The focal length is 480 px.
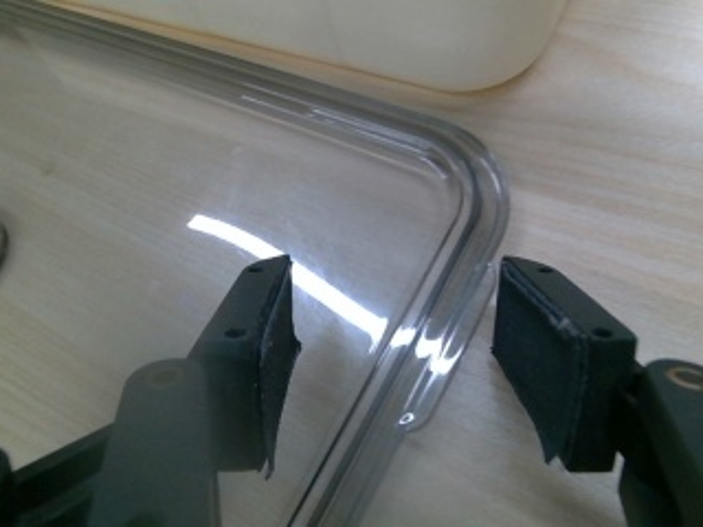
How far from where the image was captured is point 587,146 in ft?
0.44

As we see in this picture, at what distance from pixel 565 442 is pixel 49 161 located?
183 millimetres

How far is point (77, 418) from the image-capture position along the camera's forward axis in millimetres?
126

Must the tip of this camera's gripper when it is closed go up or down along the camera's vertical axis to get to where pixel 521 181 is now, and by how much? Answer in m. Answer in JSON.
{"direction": "up", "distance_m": 0.029}

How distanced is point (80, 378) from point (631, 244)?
150 millimetres

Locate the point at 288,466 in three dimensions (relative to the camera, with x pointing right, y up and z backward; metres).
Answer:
(-0.015, -0.047, -0.111)

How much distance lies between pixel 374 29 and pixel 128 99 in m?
0.10

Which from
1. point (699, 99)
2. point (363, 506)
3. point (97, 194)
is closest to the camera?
point (363, 506)

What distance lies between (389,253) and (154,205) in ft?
0.26

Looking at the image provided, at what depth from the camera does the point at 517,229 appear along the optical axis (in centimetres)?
12.7

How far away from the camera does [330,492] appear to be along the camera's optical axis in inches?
4.22

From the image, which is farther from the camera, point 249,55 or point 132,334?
point 249,55

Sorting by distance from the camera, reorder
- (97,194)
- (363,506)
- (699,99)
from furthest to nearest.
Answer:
(97,194) > (699,99) > (363,506)

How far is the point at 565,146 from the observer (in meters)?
0.14

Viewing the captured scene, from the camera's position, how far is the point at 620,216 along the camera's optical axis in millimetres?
123

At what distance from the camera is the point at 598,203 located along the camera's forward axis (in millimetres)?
125

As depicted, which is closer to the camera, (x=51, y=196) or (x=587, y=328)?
(x=587, y=328)

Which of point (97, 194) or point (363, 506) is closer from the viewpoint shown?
point (363, 506)

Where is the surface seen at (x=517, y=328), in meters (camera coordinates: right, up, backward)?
(0.030, -0.012, -0.086)

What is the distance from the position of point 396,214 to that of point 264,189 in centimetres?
4.2

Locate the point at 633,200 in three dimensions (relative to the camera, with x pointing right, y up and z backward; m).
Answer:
(0.074, 0.016, -0.124)

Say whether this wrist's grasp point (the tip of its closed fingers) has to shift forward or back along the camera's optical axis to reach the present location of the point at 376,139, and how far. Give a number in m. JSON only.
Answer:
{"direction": "forward", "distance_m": 0.035}

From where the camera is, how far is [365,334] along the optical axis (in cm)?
12.1

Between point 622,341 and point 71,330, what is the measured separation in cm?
13.9

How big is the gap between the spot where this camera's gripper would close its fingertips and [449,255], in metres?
0.02

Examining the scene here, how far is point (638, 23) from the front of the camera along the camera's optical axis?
148 mm

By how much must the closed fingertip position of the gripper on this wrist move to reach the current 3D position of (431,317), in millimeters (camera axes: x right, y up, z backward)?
(11, -7, -8)
